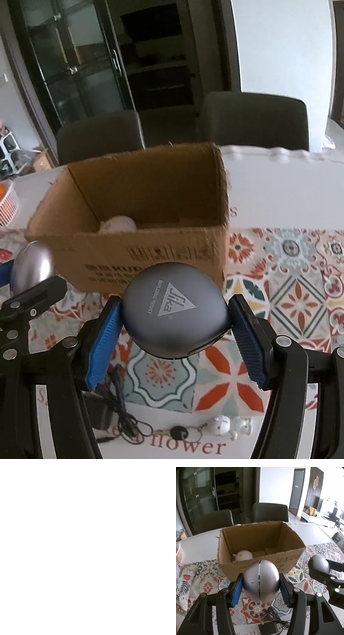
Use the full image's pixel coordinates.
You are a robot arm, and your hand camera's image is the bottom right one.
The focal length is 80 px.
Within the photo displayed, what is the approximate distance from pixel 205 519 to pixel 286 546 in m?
0.64

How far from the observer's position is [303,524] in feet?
2.06

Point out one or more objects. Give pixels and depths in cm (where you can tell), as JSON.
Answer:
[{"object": "black power adapter", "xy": [267, 628]}, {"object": "open cardboard box", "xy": [261, 547], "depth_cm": 36.1}]

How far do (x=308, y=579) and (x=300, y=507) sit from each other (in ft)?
9.53

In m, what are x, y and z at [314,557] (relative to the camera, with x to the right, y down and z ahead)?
(0.102, 0.011, 0.125)

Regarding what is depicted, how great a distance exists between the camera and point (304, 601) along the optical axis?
5.4 centimetres

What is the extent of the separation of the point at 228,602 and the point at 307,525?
791 millimetres

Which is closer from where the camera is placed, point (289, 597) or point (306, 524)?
point (289, 597)

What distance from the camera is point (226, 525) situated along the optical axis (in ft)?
1.85

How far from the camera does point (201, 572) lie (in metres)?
0.29

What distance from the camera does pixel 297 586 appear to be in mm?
264

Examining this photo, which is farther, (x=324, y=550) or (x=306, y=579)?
(x=324, y=550)

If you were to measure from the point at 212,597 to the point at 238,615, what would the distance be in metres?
0.20

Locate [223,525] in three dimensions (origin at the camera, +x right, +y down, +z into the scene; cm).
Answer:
(-28.9, -20.6, 55.8)

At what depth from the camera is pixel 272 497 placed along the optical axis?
115.4cm

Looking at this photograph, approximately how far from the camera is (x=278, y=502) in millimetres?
1240

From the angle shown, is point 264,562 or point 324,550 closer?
point 264,562

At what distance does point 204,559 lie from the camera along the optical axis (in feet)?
1.11
